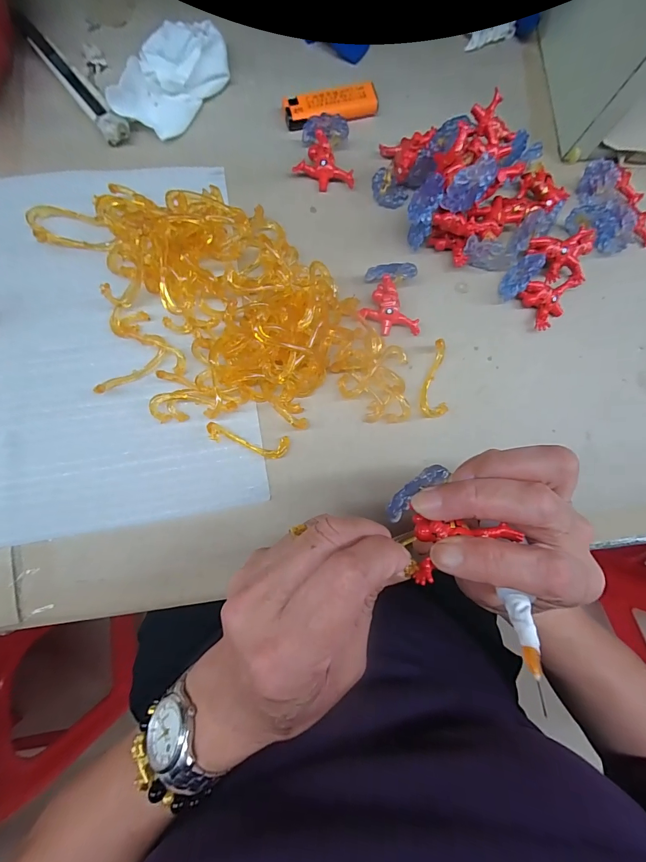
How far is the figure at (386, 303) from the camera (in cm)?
27.6
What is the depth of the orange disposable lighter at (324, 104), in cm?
31.0
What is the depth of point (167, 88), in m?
0.28
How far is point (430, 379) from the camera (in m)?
0.27
